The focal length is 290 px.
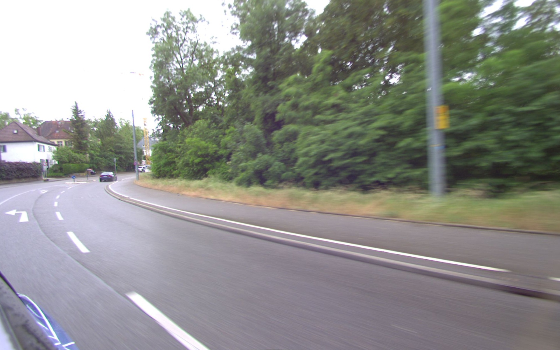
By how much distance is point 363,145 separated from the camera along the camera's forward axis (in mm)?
11328

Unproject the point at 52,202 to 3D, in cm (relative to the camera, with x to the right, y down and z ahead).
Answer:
(-1334, 166, 1743)

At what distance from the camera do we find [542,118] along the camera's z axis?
7918 millimetres

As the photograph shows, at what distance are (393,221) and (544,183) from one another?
17.3ft

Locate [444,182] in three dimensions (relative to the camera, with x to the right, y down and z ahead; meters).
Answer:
(5.59, 0.26, 9.63)

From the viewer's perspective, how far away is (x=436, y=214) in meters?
7.13

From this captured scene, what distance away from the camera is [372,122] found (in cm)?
1155

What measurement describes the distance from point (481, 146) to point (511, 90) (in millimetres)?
1873

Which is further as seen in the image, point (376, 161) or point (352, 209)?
point (376, 161)

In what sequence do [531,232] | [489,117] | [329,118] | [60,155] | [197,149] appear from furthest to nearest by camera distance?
[60,155] > [197,149] > [329,118] > [489,117] > [531,232]

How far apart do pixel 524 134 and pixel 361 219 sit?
5.00 metres

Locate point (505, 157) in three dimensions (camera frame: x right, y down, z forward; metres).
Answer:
(6.50, -0.45, 8.21)

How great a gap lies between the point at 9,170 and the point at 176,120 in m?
24.0

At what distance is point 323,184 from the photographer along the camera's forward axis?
14396mm

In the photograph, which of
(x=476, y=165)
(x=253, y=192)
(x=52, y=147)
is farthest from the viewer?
(x=52, y=147)

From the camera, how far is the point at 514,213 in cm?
630

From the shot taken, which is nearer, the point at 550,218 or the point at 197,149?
the point at 550,218

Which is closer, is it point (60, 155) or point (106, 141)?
point (60, 155)

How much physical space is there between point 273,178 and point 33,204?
44.7ft

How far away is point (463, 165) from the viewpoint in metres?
9.91

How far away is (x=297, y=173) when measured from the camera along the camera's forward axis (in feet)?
52.2

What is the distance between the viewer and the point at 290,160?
55.4ft

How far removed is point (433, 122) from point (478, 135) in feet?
4.35
